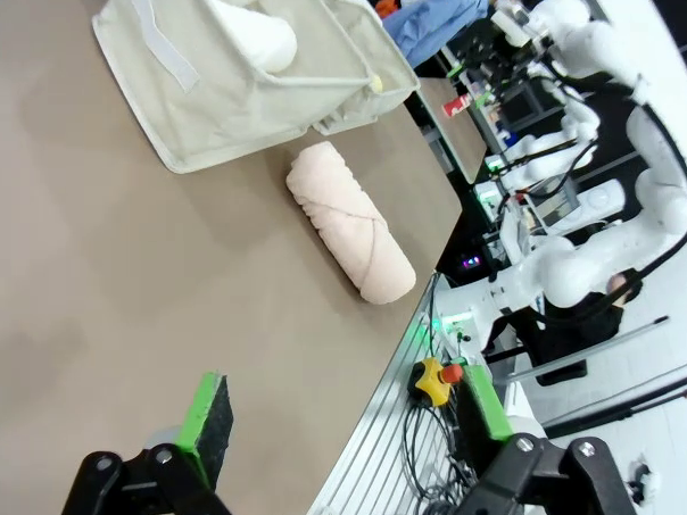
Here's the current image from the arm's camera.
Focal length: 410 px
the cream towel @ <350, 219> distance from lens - 48.7 centimeters
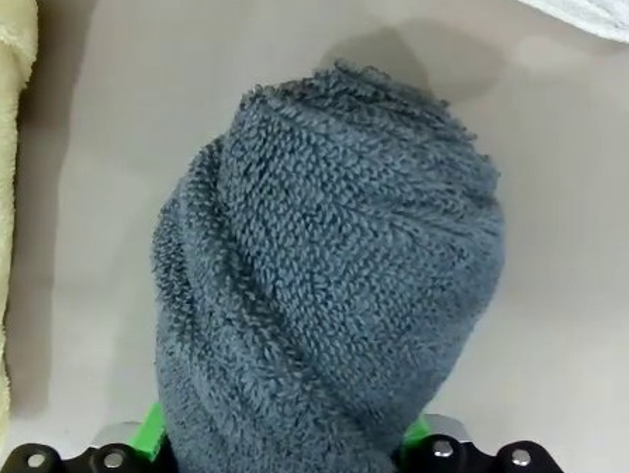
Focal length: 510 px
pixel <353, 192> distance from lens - 8.8 centimeters
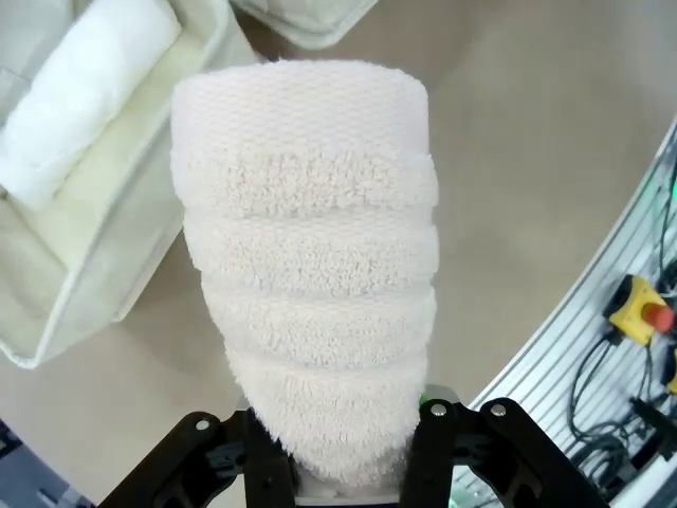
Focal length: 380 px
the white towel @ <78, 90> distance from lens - 23.0 centimeters
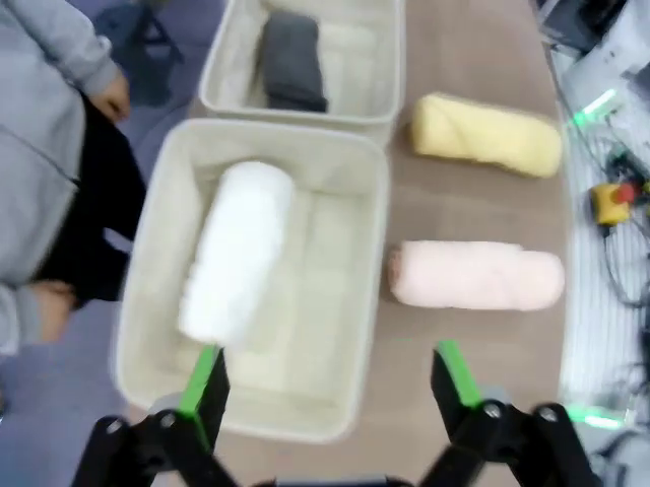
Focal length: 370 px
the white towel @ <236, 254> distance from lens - 37.6 centimeters
